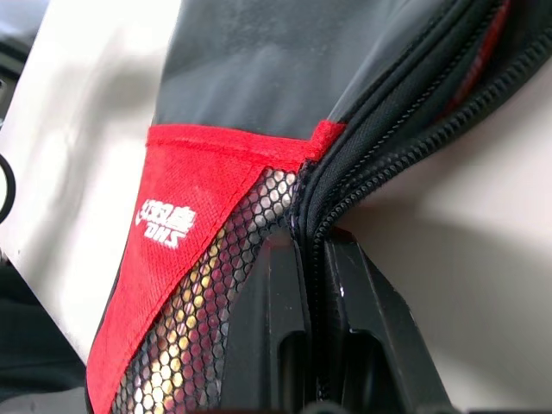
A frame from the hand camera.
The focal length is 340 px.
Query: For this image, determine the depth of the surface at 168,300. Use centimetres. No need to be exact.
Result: 11
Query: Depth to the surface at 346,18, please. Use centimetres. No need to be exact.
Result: 11
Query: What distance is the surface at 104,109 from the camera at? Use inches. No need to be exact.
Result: 11
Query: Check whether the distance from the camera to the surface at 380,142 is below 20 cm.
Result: yes
